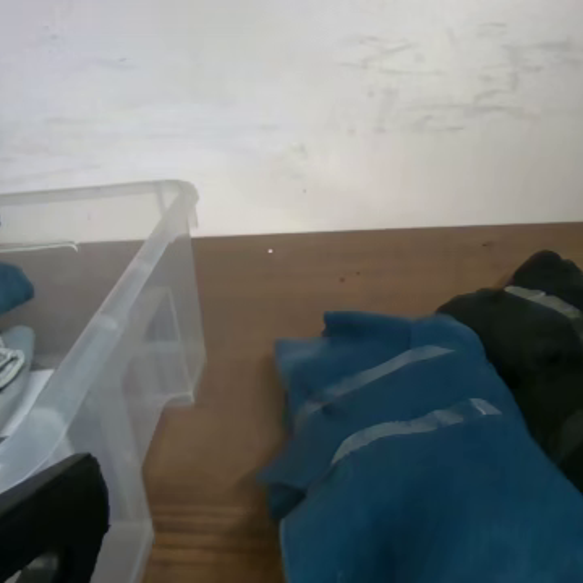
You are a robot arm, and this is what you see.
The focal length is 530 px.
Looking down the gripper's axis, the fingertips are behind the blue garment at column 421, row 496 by 7.7 cm.
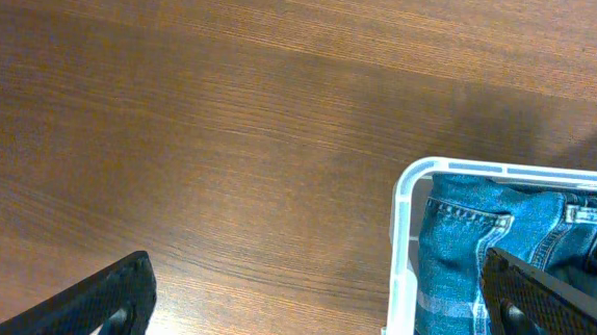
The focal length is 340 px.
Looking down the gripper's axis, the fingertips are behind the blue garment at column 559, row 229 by 13.7 cm.
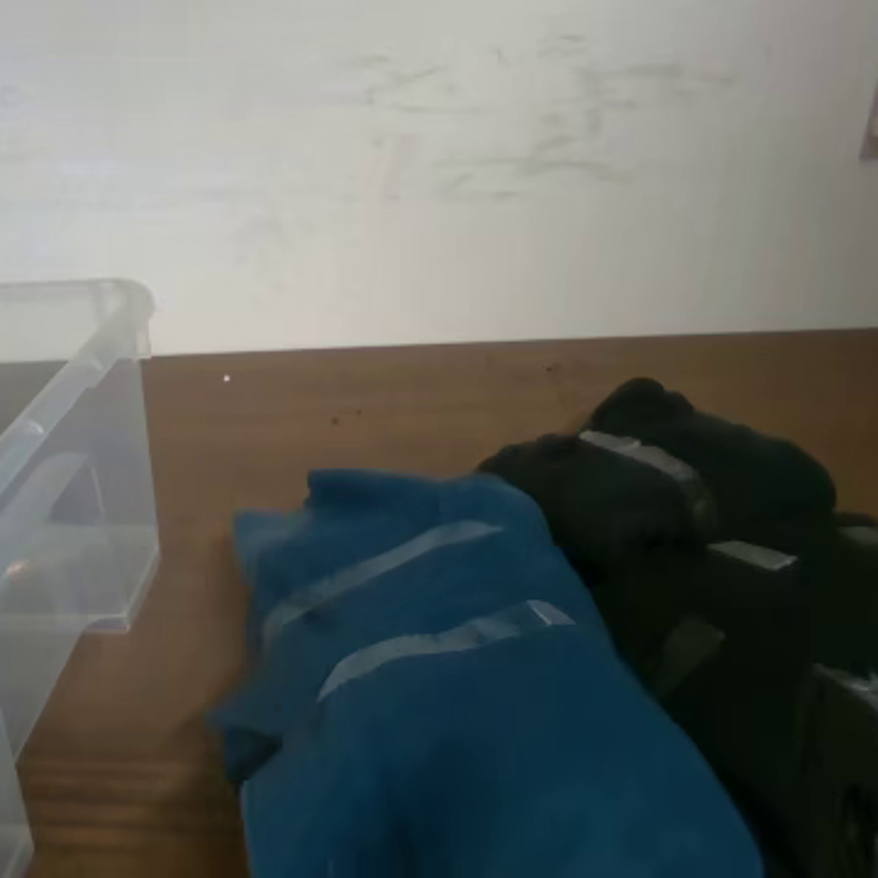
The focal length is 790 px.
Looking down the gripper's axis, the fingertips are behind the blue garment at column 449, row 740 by 7.9 cm.
